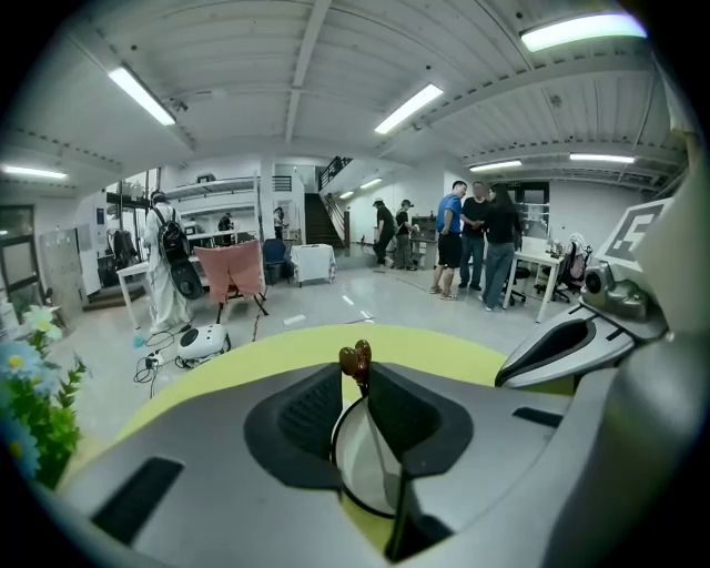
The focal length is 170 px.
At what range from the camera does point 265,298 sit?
7.459ft

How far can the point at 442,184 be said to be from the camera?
3.584 metres

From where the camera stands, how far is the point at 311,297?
2.398 metres

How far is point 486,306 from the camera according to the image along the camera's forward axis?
1976 mm

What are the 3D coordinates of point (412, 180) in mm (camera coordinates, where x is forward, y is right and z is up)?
(4405, 1730, 3018)

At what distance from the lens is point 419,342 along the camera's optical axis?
0.306m

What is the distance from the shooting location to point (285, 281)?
316.6 cm

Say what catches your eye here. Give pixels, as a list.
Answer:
- spoon (355, 361)

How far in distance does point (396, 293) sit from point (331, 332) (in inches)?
93.06

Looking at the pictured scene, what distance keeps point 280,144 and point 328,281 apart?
3.051m

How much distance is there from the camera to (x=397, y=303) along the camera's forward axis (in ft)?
7.390

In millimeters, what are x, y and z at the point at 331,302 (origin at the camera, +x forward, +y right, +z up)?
(2267, -304, -274)

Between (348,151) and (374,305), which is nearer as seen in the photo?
(374,305)

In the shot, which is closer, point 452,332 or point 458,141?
point 452,332

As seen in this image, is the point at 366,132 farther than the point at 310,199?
No

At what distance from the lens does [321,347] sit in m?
0.298

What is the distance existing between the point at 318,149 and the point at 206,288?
145.89 inches

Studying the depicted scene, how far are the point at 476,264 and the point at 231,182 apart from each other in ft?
14.770
